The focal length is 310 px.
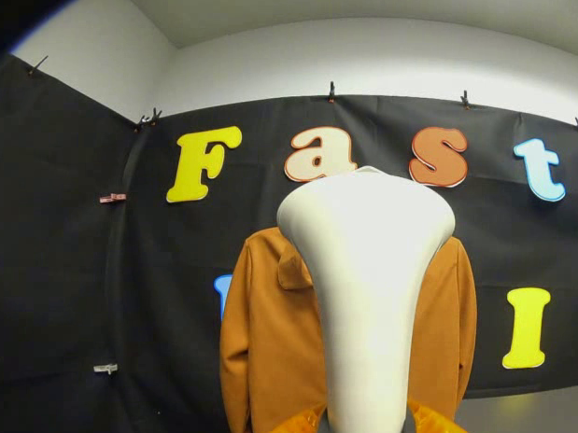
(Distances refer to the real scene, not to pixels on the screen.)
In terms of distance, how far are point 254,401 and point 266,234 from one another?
32.6cm

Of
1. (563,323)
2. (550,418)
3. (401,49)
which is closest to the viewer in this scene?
(550,418)

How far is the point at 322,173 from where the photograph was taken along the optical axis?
3.163ft

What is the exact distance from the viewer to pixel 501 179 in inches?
32.29

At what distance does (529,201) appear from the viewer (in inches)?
30.37

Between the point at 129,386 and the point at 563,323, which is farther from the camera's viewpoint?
the point at 129,386

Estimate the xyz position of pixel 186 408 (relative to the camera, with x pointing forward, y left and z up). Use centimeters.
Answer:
(81.1, 40.9, -70.1)

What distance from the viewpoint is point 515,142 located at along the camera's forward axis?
0.852 m

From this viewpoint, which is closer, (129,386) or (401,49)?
(129,386)

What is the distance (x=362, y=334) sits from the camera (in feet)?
0.345

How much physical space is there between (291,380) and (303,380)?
0.065 feet

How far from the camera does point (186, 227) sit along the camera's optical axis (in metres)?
0.997

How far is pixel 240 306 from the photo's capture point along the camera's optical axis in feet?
1.596

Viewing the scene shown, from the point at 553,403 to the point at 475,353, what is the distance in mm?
405

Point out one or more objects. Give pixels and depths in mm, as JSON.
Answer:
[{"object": "garment steamer", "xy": [367, 296], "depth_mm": 111}, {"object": "grey worktop", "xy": [577, 418], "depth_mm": 212}]

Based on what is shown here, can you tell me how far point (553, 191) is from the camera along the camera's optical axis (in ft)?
2.462

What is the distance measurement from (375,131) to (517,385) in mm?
1093

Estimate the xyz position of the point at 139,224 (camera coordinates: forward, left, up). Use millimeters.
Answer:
(1052, 564, -5)
